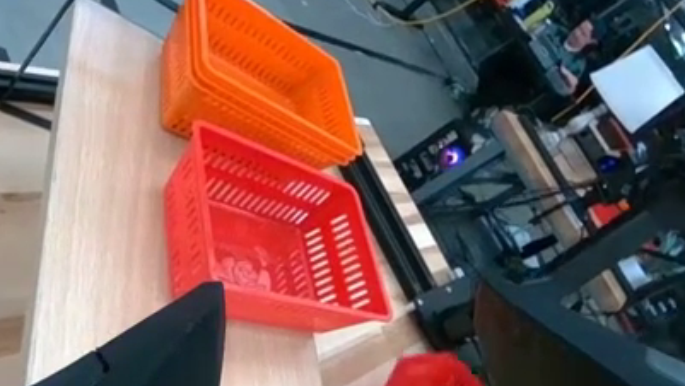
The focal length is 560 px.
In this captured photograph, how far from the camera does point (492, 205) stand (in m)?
2.780

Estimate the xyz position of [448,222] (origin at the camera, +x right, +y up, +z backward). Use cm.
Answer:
(50.2, -14.5, -270.6)

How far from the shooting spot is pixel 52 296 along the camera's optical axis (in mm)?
263

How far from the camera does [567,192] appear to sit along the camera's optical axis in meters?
2.076

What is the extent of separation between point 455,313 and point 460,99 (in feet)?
13.443

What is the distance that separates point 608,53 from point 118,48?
13.861ft

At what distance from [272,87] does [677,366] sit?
460 mm

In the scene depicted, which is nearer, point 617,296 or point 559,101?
point 617,296

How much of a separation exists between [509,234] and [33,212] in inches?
106.87

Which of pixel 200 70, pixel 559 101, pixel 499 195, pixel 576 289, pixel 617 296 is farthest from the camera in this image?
pixel 559 101

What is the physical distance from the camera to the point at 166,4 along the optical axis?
89.77 inches

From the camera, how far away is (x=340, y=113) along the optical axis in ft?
1.545

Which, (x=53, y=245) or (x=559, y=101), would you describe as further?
(x=559, y=101)

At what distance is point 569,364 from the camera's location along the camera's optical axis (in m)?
0.077

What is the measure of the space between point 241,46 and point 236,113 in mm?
105

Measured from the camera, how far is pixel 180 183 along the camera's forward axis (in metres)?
0.332

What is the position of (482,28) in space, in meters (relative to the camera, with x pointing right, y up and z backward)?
(1.052, 1.250, -4.328)

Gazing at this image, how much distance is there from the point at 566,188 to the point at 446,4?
2.747 m

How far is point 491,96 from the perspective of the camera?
4.225 meters

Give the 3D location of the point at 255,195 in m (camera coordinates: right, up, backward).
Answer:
(-0.064, -0.002, -0.401)

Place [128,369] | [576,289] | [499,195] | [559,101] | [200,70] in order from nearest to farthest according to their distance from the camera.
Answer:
[128,369], [200,70], [576,289], [499,195], [559,101]

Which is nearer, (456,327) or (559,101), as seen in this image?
(456,327)

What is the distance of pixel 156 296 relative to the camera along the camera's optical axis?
311mm
